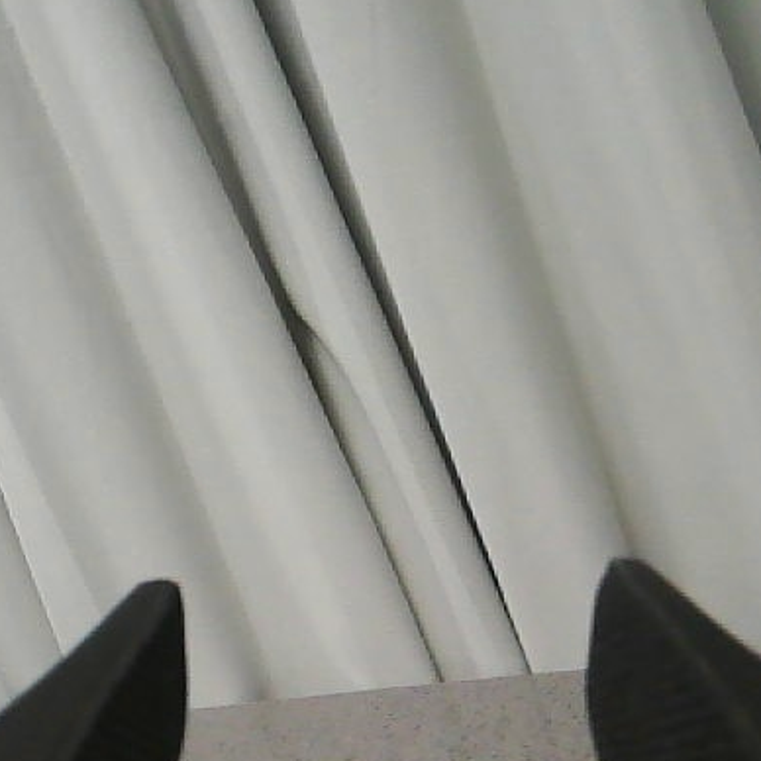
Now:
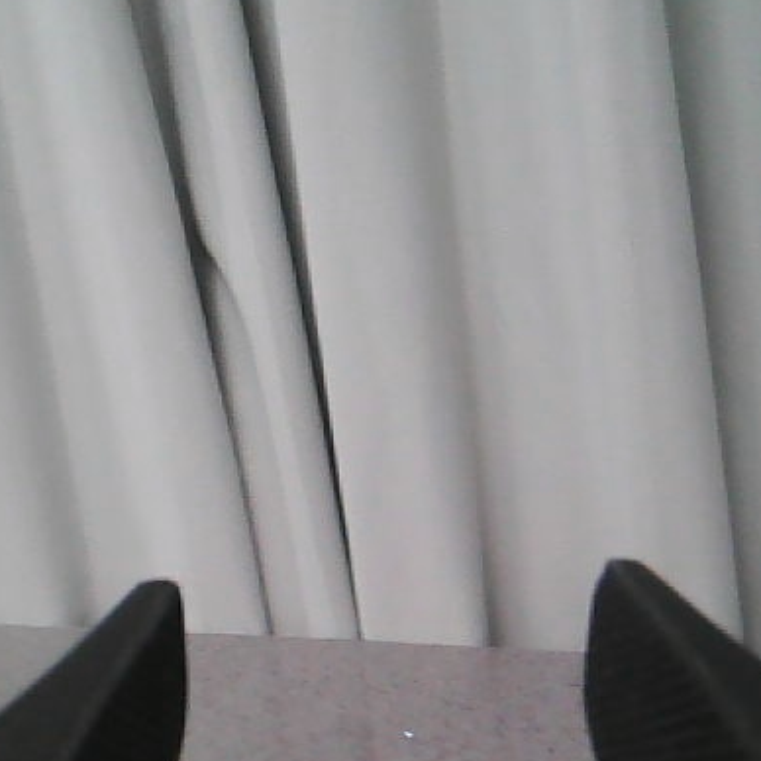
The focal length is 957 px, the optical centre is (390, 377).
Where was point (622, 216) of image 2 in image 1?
[708, 208]
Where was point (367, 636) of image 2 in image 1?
[536, 669]
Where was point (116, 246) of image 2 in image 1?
[222, 336]
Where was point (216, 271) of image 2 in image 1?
[316, 339]
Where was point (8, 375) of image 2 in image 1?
[148, 475]
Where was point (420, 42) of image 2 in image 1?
[469, 81]
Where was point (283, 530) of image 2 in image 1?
[432, 577]
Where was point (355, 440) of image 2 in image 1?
[484, 479]
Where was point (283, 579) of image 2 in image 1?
[441, 625]
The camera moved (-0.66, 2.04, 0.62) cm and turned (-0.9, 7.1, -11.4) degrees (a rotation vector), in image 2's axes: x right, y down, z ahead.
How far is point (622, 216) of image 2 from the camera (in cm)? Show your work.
Match in image 1: (708, 208)
Lens distortion: small
Without the rotation = (708, 208) rotated by (0.9, -7.1, 11.4) degrees = (610, 251)
Parallax in y = 251 - 216 = 35 px
Pixels from centre = 251 - 377 = -126 px
Depth = (focal length · move down - pixels from centre · move ahead) / parallax = (957 · 2.04 - (-126) · 0.62) / 35 = (1952.28 - (-78.12)) / 35 = 2030.4 / 35 = 58.0 cm
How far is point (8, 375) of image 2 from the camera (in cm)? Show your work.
Match in image 1: (148, 475)
Lens distortion: small
Without the rotation = (148, 475) rotated by (0.9, -7.1, 11.4) degrees = (4, 400)
Parallax in y = 400 - 375 = 25 px
Pixels from centre = 400 - 377 = 23 px
Depth = (focal length · move down - pixels from centre · move ahead) / parallax = (957 · 2.04 - 23 · 0.62) / 25 = (1952.28 - 14.26) / 25 = 1938.02 / 25 = 77.5 cm
